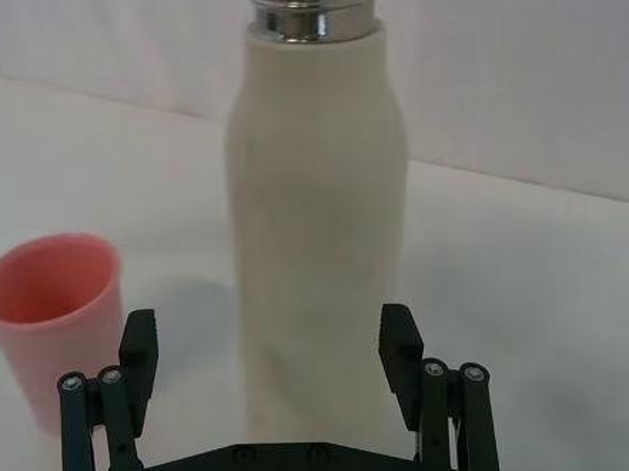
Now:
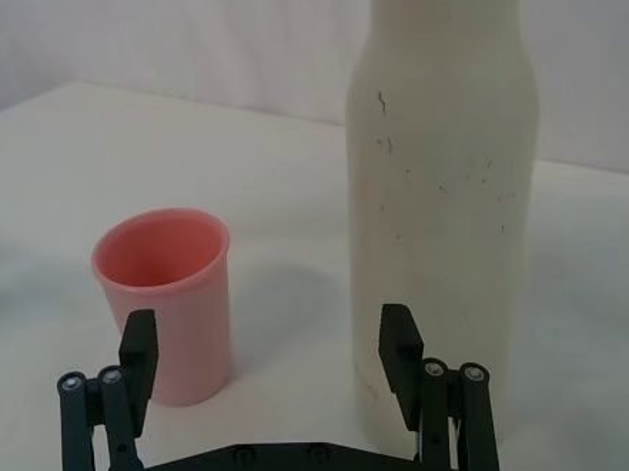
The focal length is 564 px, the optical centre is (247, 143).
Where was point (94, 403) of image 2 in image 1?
on the gripper
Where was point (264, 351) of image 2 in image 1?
[162, 377]
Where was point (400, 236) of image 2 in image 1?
[276, 279]
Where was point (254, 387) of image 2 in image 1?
[149, 416]
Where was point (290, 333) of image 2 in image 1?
[189, 356]
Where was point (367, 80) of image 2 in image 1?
[242, 126]
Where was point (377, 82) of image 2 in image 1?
[250, 129]
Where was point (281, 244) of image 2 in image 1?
[189, 260]
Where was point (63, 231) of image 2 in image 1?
out of view
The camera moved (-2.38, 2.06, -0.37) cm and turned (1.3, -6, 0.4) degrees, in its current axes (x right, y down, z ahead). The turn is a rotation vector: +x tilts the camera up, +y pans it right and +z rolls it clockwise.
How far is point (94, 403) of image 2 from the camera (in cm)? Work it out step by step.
Match in image 1: it moves with the camera, so can't triangulate
Depth ≈ 14.5 cm
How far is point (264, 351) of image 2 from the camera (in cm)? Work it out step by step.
Match in image 1: (162, 377)
Lens distortion: small
With the camera's turn undone = (162, 377) rotated by (-1.3, 6, -0.4) degrees = (223, 390)
Disparity in x = 223 − 264 = -41 px
Pixels from centre = 223 − 247 = -24 px
Depth = (focal length × move right − pixels from centre × move ahead) / disparity = (564 × (-2.38) − (-24) × (-0.37)) / (-41) = (-1342.32 − 8.88) / (-41) = -1351.2 / (-41) = 33.0 cm
